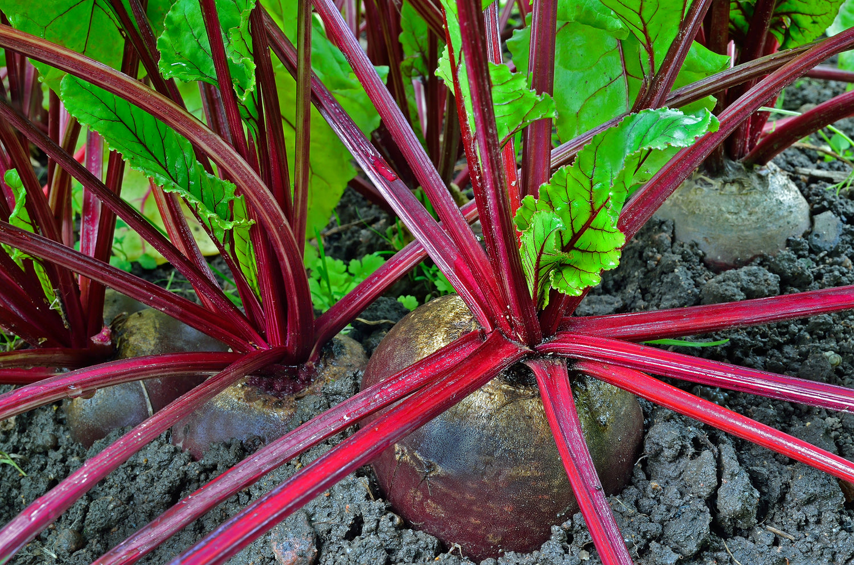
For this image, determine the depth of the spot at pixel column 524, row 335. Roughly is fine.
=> about 28 cm
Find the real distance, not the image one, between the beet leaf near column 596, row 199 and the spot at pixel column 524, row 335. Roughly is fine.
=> about 5 cm
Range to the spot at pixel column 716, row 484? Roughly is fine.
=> about 30 cm
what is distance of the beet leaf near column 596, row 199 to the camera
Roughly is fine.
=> about 25 cm
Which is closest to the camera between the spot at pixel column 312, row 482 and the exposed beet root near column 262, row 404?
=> the spot at pixel column 312, row 482
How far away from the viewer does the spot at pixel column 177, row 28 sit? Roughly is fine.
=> about 27 cm
